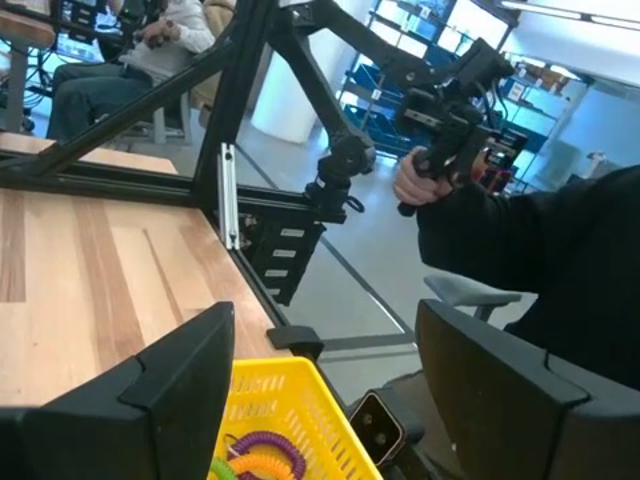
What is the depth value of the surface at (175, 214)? 23.7in
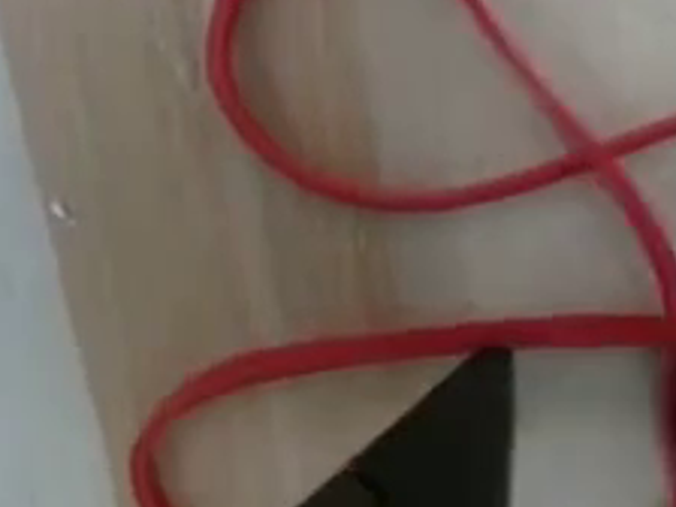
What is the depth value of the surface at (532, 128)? 3.8in
